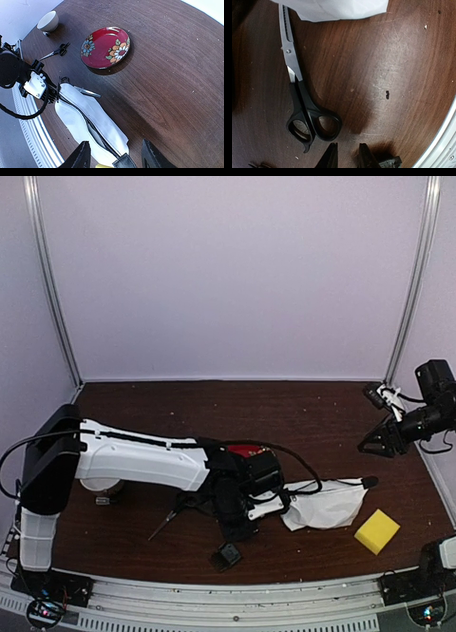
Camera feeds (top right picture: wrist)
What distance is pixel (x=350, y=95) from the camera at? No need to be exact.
about 10cm
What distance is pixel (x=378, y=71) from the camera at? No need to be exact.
about 9cm
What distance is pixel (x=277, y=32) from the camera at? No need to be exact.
about 8cm
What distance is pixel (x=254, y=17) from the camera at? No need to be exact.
about 8cm
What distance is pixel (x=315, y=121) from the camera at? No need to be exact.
about 10cm
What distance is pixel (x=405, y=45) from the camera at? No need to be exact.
about 9cm
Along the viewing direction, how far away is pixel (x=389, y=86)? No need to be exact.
about 9cm
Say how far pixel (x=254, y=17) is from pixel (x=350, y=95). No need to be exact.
about 12cm
